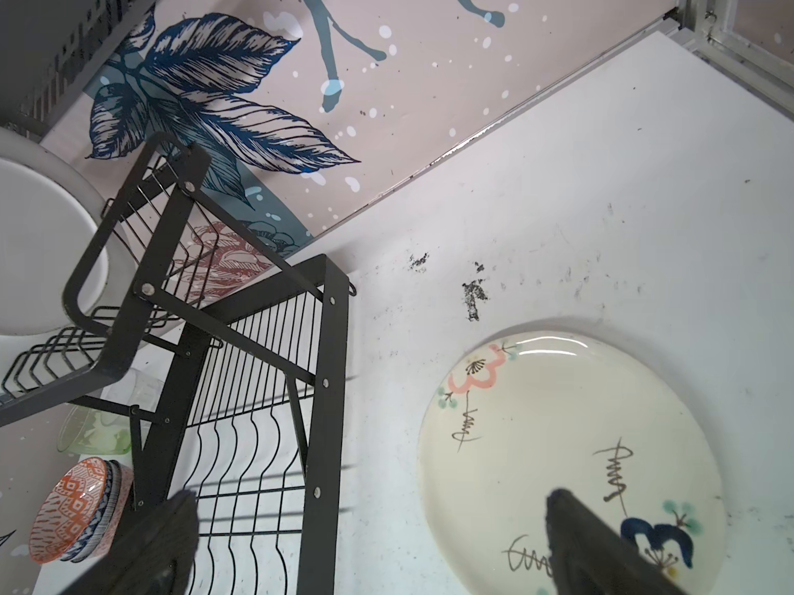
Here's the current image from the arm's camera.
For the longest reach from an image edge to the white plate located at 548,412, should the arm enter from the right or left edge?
left
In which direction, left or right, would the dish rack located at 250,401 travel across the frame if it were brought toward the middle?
right
